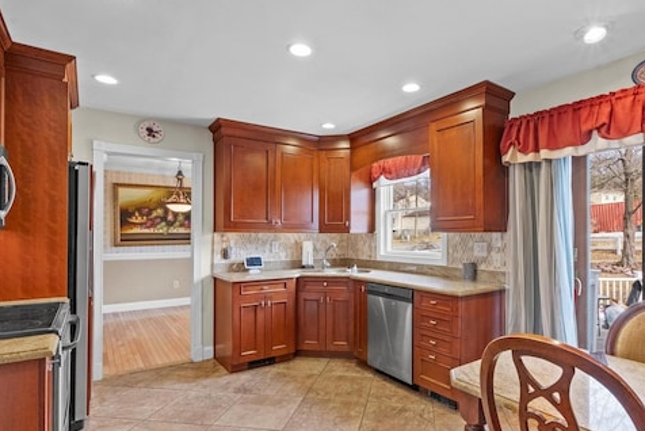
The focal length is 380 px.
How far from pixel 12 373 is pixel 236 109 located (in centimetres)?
261

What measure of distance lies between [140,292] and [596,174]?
256 inches

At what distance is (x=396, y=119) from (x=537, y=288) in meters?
1.94

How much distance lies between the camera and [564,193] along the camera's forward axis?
2.52 meters

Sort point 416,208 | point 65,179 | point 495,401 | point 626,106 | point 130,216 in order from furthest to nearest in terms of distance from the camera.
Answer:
point 130,216, point 416,208, point 65,179, point 626,106, point 495,401

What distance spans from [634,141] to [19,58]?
3637mm

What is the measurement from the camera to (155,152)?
3.88m

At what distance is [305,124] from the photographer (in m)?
3.96

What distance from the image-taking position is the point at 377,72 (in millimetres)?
2669

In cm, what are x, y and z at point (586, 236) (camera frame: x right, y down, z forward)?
(185, 15, 251)

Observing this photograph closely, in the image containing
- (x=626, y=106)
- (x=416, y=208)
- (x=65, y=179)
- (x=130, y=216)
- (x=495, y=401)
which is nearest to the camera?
(x=495, y=401)

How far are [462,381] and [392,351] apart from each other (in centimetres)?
201

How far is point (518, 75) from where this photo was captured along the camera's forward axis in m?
2.60

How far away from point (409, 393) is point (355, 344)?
2.84 feet

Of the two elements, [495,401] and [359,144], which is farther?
[359,144]

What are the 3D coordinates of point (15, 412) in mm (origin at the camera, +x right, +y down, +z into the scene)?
(-1065, 696, 1417)

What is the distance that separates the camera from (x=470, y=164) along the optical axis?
9.53ft

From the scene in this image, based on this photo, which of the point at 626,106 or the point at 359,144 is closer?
the point at 626,106

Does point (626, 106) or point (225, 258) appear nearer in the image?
point (626, 106)

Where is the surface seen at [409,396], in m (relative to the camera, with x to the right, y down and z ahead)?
(0.71, 1.45, 2.93)

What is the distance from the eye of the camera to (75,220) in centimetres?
259

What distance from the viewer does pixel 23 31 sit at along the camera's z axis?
2348 mm

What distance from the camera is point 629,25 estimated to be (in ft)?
6.32
